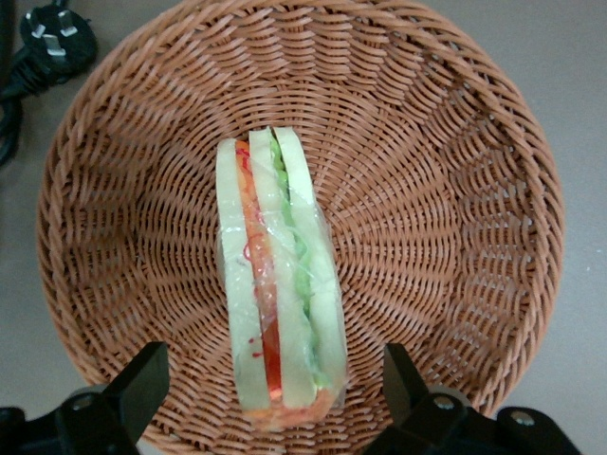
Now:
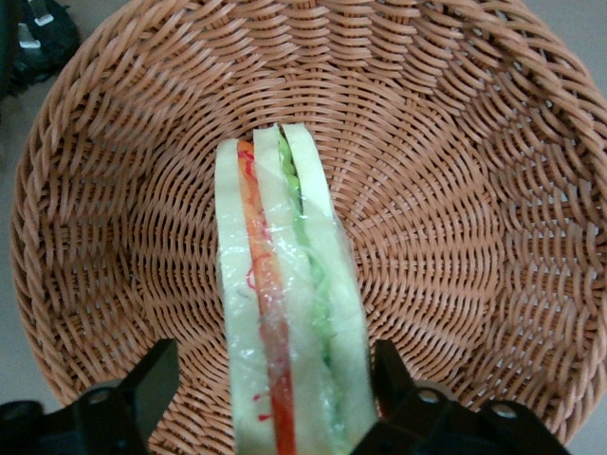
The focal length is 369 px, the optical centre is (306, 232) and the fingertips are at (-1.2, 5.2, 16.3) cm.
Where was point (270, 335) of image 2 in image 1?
[262, 294]
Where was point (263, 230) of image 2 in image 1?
[257, 214]
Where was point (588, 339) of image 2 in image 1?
[523, 312]
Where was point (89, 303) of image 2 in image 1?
[101, 279]
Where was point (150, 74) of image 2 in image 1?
[162, 81]
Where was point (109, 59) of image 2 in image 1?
[130, 68]
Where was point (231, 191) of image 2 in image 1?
[230, 182]
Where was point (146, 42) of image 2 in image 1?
[161, 55]
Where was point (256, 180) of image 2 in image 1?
[251, 173]
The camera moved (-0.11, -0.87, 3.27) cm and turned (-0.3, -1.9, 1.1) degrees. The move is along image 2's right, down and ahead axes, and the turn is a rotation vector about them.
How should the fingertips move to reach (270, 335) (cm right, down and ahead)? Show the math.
Same point in image 1: (262, 294)
Lens distortion: small
Corrected for the turn = (262, 294) rotated by (0.3, 1.9, -1.1) degrees = (276, 293)
Parallax in y = 293 - 335 = -42 px
Pixels from centre = 293 - 232 = 61 px
Depth = (focal length * move down - pixels from centre * move ahead) / parallax = (369 * (-0.87) - 61 * 3.27) / (-42) = (-321.03 - 199.47) / (-42) = -520.5 / (-42) = 12.4 cm
Right of the camera = (x - centre x) * depth / focal length = (270 - 306) * 12.4 / 369 = -1.2 cm
Down from the camera = (y - centre y) * depth / focal length = (335 - 232) * 12.4 / 369 = 3.5 cm
Offset = (right, down, depth) - fingertips = (-1.2, 3.5, 12.4) - (-1.2, 5.2, 16.3) = (0.0, -1.7, -3.9) cm
Would the fingertips close on that exact spot? no
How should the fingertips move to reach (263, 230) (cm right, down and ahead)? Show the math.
Same point in image 1: (257, 214)
Lens distortion: small
Corrected for the turn = (257, 214) rotated by (0.3, 1.9, -1.1) degrees = (269, 213)
Parallax in y = 213 - 230 = -17 px
Pixels from centre = 213 - 232 = -19 px
Depth = (focal length * move down - pixels from centre * move ahead) / parallax = (369 * (-0.87) - (-19) * 3.27) / (-17) = (-321.03 - (-62.13)) / (-17) = -258.9 / (-17) = 15.2 cm
Right of the camera = (x - centre x) * depth / focal length = (263 - 306) * 15.2 / 369 = -1.8 cm
Down from the camera = (y - centre y) * depth / focal length = (230 - 232) * 15.2 / 369 = -0.1 cm
Offset = (right, down, depth) - fingertips = (-1.8, -0.1, 15.2) - (-1.2, 5.2, 16.3) = (-0.6, -5.3, -1.1) cm
Would the fingertips close on that exact spot? no
